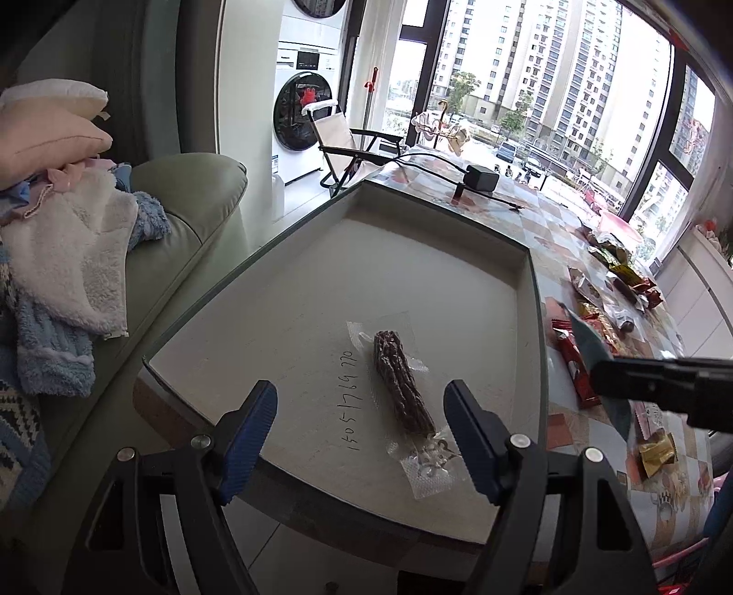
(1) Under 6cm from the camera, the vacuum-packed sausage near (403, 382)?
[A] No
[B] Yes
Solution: [A]
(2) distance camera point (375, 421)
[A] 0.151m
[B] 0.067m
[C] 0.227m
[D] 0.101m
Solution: [A]
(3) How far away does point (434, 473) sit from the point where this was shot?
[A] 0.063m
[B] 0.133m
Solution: [B]
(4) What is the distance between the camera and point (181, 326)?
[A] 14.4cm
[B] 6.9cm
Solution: [A]
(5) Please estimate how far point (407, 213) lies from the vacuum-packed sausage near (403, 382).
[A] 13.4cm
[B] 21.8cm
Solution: [B]
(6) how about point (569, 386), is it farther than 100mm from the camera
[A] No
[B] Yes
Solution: [B]
